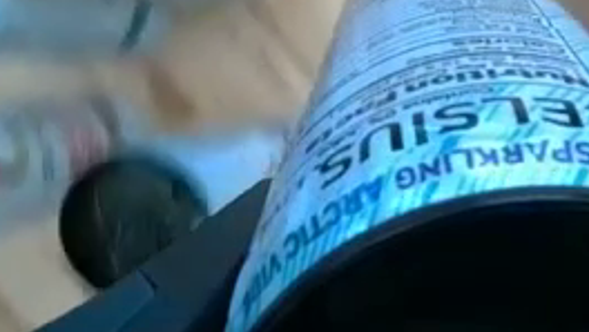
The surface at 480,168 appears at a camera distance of 0.060m.
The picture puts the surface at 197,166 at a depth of 0.263m.
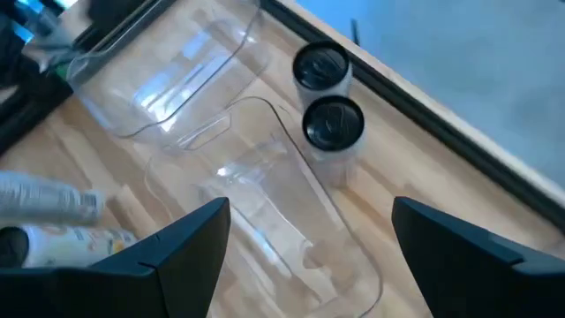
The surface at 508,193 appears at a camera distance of 0.348m.
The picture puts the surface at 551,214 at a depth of 0.329m.
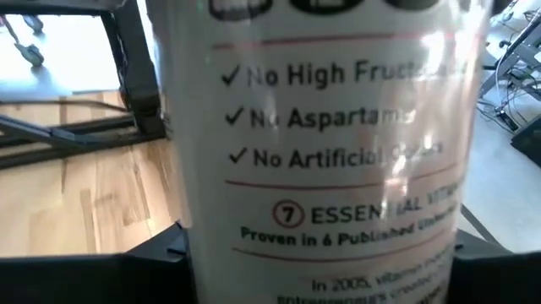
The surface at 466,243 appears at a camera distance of 0.063m.
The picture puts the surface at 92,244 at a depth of 0.443m.
